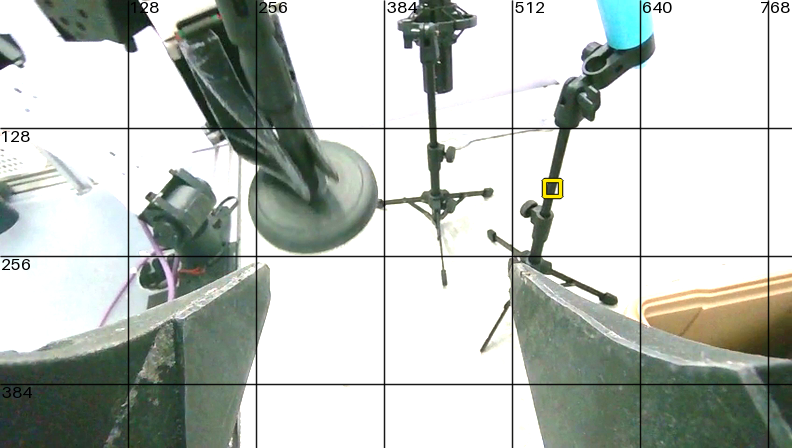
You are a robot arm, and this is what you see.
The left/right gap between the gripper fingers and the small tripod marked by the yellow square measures 15.1 centimetres to the right.
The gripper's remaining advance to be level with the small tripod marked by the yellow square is 20.0 centimetres.
